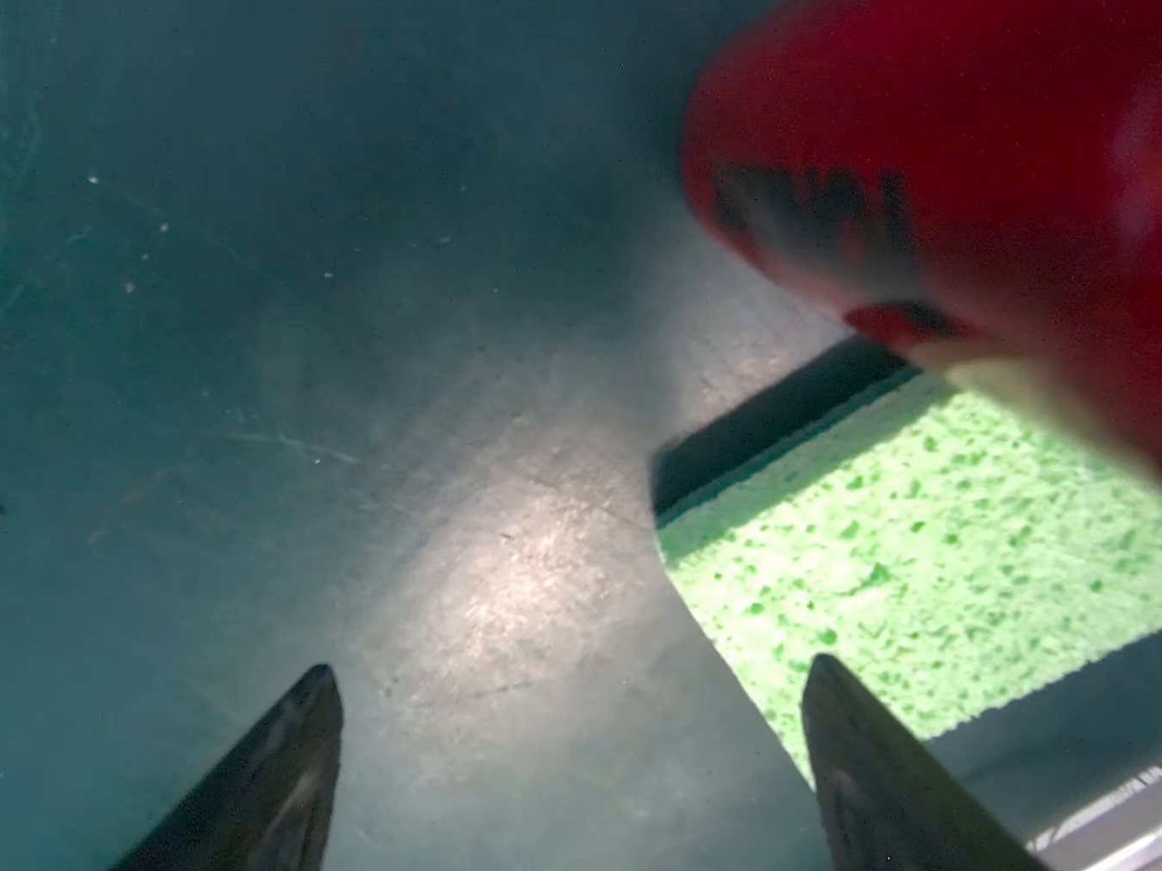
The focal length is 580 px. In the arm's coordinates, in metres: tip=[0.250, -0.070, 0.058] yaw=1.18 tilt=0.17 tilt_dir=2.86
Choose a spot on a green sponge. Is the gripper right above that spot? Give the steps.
Green sponge: pixel (934, 544)
Going straight down, the gripper lands at: (556, 520)
Error right in the picture ≈ 0.080 m
Error up in the picture ≈ 0.006 m, after correcting for the viewing angle (in raw pixels, the point is below the landing spot)
Picture right, in the arm's axes = (cos(yaw), sin(yaw)) = (cos(1.18), sin(1.18)) = (0.381, 0.925)
Picture up, in the arm's axes = (-sin(yaw), cos(yaw)) = (-0.925, 0.381)
Move = error right · picture right + error up · picture up = 0.080 · (0.381, 0.925) + 0.006 · (-0.925, 0.381) = (0.025, 0.076) m
New position = tip + move = (0.250, -0.070) + (0.025, 0.076) = (0.275, 0.006) m
Distance to move = √(0.025² + 0.076²) = 0.080 m
Lined up (within 0.02 m)? 0.080 ≥ 0.02, so no
